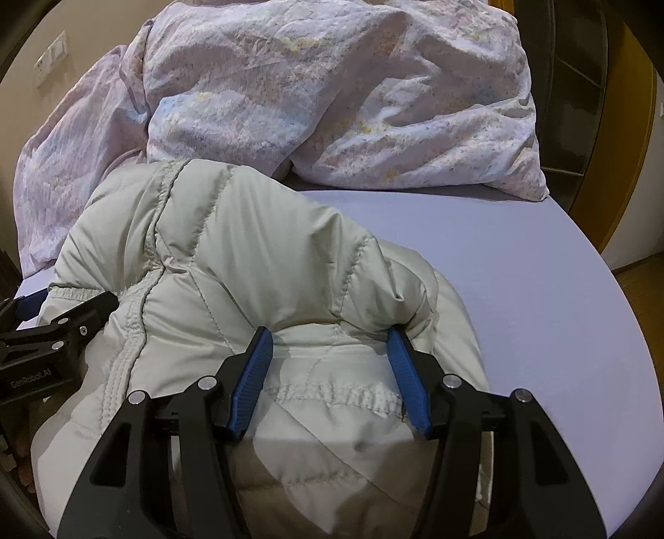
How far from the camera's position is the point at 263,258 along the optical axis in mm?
108

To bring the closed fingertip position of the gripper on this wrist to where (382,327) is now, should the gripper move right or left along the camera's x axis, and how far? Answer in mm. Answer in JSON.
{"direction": "right", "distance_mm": 21}

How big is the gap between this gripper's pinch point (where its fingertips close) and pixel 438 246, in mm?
137

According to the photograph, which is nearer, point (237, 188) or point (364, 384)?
point (364, 384)

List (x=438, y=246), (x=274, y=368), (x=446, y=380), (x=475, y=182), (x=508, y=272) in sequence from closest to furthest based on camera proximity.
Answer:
(x=446, y=380), (x=274, y=368), (x=508, y=272), (x=438, y=246), (x=475, y=182)

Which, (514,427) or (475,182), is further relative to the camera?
(475,182)

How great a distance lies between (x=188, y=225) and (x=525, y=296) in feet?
0.75

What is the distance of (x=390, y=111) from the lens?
9.05 inches

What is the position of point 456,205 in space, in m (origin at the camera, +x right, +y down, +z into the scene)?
(0.142, -0.075, 0.256)

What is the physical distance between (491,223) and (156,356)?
30.0 cm

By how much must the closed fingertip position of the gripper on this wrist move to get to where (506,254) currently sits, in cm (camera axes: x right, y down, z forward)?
(15.8, -5.3, 6.1)

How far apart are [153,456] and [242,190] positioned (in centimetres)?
11.6

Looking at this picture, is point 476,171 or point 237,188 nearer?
point 237,188

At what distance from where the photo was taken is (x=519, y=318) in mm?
140

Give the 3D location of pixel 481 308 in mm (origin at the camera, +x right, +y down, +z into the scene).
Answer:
(104, 24, 152)

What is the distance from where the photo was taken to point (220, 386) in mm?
70

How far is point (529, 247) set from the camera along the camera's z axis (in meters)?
0.19

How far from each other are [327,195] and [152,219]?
0.653ft

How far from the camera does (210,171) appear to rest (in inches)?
4.76

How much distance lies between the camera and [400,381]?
0.289 feet

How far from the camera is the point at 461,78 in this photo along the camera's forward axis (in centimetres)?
20.4

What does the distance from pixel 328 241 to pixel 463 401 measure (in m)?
0.08

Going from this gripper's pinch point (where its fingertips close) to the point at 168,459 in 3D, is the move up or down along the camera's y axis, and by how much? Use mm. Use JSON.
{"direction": "down", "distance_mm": 21}

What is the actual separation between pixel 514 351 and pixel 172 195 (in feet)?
0.74

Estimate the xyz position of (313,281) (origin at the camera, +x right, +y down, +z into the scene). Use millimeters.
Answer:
(-7, 4, 107)

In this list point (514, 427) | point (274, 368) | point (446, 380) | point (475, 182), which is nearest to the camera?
point (514, 427)

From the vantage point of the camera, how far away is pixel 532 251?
0.19 metres
